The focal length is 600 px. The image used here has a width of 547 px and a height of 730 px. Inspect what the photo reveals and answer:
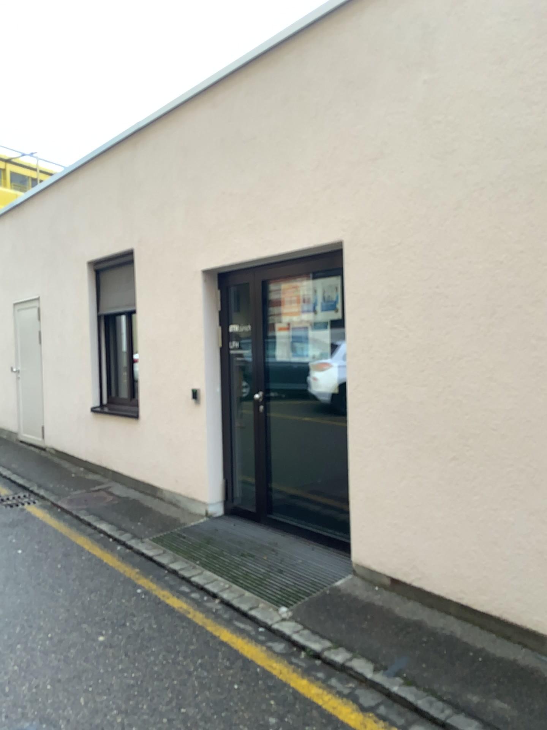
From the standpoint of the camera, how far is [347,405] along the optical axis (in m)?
3.90

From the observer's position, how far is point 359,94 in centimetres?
373

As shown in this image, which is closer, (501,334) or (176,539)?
(501,334)

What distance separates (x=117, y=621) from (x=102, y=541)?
1394 mm

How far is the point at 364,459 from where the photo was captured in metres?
3.82

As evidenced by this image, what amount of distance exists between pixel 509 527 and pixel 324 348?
1798 millimetres

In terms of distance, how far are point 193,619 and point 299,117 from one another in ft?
10.9

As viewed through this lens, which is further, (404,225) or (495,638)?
(404,225)

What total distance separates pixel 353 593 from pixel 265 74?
3.65 metres

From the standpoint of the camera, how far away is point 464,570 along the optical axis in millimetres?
3266

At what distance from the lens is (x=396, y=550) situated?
3.63 meters

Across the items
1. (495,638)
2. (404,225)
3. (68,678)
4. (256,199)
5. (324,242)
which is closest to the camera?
(68,678)

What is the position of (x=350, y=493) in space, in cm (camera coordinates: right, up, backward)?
(51, -89, -392)

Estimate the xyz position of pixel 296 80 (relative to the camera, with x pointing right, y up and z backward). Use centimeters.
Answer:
(17, 193, -416)

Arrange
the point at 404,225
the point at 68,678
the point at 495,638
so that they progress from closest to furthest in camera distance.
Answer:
1. the point at 68,678
2. the point at 495,638
3. the point at 404,225

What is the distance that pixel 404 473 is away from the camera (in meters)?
3.56

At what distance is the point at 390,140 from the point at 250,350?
207cm

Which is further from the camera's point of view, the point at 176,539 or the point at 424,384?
the point at 176,539

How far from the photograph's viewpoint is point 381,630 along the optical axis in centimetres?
324

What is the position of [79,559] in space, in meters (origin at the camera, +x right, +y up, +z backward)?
(-1.42, -1.49, -4.41)

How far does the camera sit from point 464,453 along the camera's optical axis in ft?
10.6

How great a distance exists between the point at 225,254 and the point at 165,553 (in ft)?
7.83

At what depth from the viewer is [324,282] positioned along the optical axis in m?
4.33
